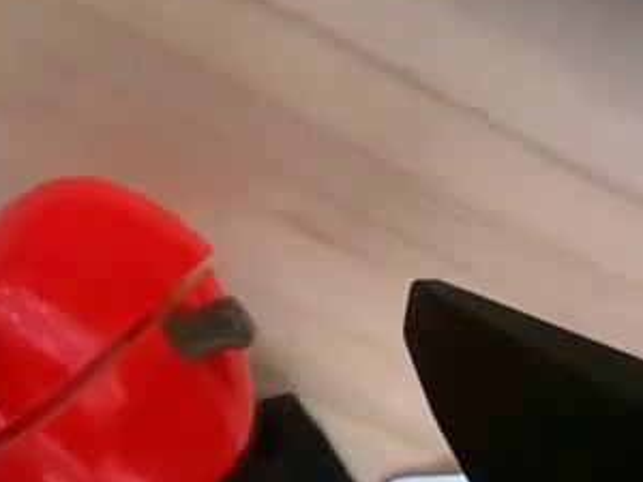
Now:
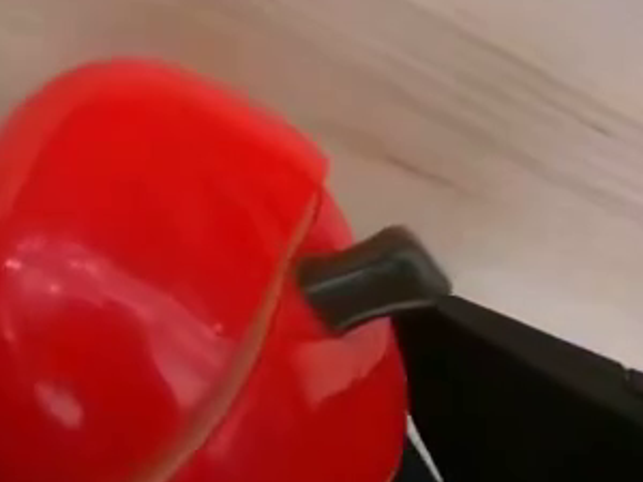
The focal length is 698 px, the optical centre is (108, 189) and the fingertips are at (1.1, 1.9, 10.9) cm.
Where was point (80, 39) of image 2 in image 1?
[93, 143]
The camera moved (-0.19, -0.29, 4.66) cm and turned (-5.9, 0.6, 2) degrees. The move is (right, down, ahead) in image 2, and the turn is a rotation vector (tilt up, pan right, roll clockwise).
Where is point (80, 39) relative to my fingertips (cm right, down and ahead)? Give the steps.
Same point in image 1: (93, 143)
Lens distortion: small
Without the rotation = (93, 143) rotated by (5.9, -0.6, -2) degrees = (83, 71)
Disparity in y = 71 - 39 = 32 px
Pixels from centre = 71 - 189 = -118 px
Depth = (focal length * move down - pixels from centre * move ahead) / disparity = (698 * (-0.29) - (-118) * 4.66) / 32 = (-202.42 - (-549.88)) / 32 = 347.46 / 32 = 10.9 cm
Right of the camera = (x - centre x) * depth / focal length = (80 - 108) * 10.9 / 698 = -0.4 cm
Down from the camera = (y - centre y) * depth / focal length = (39 - 189) * 10.9 / 698 = -2.3 cm
From the fingertips = (right, down, depth) - fingertips = (-0.4, -2.3, 10.9) - (1.1, 1.9, 10.9) = (-1.5, -4.2, 0.0) cm
Between the fingers? no
